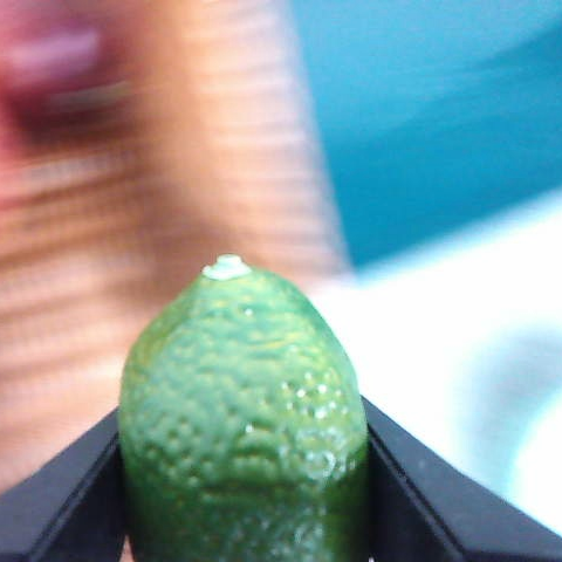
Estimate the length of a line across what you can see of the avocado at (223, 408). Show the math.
Real size ≈ 4.5 cm
Endpoints: (118, 408), (363, 408)
Size in pixels = 363 − 118 = 245 px
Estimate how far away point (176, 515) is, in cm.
8.6
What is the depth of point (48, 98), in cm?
20.1
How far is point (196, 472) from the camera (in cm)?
8.4
